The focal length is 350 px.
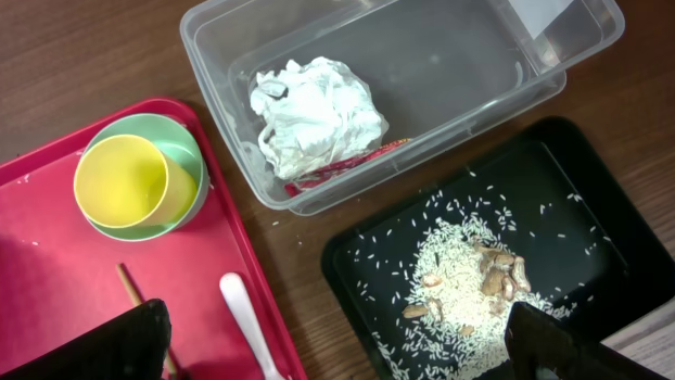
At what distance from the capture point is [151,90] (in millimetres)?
385

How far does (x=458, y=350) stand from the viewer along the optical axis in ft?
1.071

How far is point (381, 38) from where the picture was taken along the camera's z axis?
381mm

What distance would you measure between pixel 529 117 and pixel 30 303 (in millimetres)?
536

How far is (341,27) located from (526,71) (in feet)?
0.664

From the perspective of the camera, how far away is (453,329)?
329mm

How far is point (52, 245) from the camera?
357 millimetres

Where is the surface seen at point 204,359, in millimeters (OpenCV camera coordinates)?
(-126, 161, 333)

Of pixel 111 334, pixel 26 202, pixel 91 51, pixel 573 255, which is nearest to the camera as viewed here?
pixel 111 334

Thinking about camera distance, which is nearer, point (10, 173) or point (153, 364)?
point (153, 364)

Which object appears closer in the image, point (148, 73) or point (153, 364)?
point (153, 364)

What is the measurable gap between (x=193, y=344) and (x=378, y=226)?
0.691ft

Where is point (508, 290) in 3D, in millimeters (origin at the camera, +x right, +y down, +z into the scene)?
(159, 93, 326)

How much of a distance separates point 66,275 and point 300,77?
1.009 feet

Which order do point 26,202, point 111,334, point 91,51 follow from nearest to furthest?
point 111,334 < point 26,202 < point 91,51

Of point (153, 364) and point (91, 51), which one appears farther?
point (91, 51)

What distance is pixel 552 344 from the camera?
75 mm

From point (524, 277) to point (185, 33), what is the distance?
14.47 inches

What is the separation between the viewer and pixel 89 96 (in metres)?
0.387

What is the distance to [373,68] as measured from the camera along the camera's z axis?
376 mm

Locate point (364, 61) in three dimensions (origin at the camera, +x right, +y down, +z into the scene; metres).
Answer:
(0.029, -0.138, 0.377)

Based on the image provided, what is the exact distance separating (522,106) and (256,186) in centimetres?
27.7

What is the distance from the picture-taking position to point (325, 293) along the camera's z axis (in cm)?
34.2
